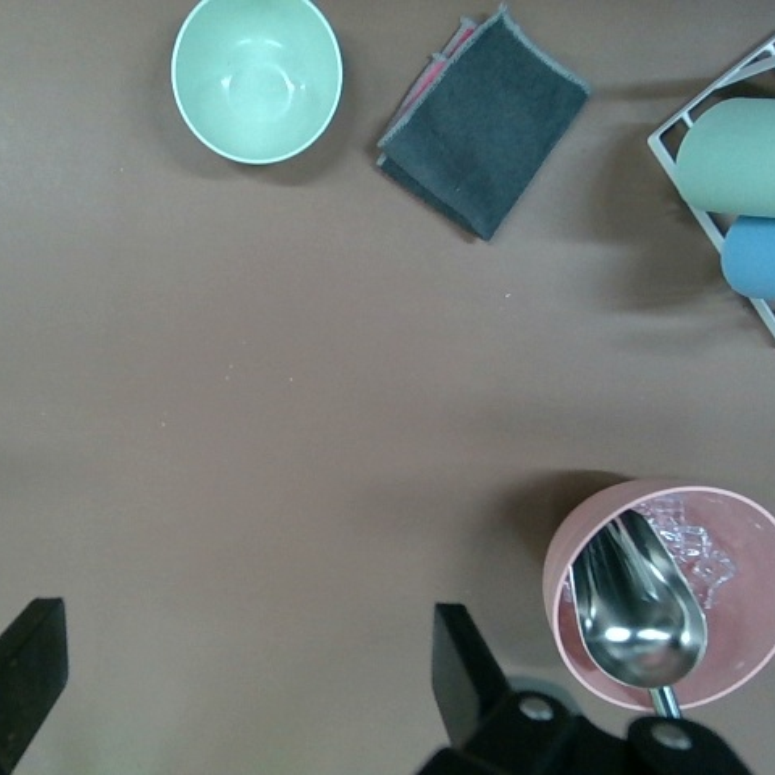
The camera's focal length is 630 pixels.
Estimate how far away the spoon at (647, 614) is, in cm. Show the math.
Actual size ≈ 9.6 cm
Opposite edges: (587, 648), (691, 591)
Size in pixels = sqrt((691 - 587)^2 + (648 - 591)^2) = 119 px
Depth = focal length * actual size / size in pixels = 630 * 9.6 / 119 = 50.8 cm
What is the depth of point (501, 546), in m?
0.58
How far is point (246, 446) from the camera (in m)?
0.55
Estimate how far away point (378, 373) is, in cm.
54.1
